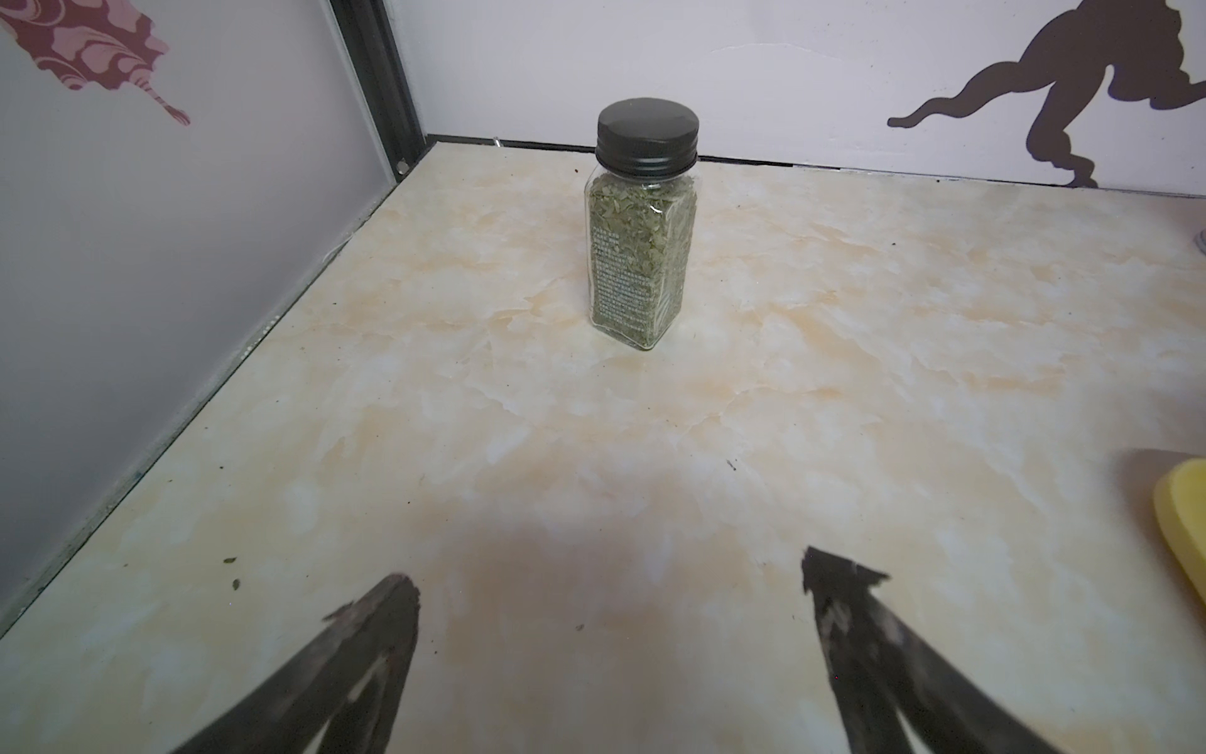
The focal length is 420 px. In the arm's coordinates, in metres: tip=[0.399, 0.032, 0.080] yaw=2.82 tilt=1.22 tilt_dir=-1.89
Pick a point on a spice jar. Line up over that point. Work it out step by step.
Spice jar: at (642, 222)
Spot straight below the gripper: (606, 667)
Gap right in the image ≈ 0.016 m
Gap up in the image ≈ 0.135 m
Image right, in the arm's axes = (cos(yaw), sin(yaw)) = (cos(2.82), sin(2.82)) = (-0.949, 0.316)
Image up, in the arm's axes = (-sin(yaw), cos(yaw)) = (-0.316, -0.949)
Move = gap right × image right + gap up × image up = 0.016 × (-0.949, 0.316) + 0.135 × (-0.316, -0.949) = (-0.058, -0.123) m
Goal = tip + move = (0.399, 0.032) + (-0.058, -0.123) = (0.341, -0.091) m
Length of the move = √((-0.058)² + (-0.123)²) = 0.136 m
Lined up before the move (within 0.02 m)? 0.136 ≥ 0.02, so no
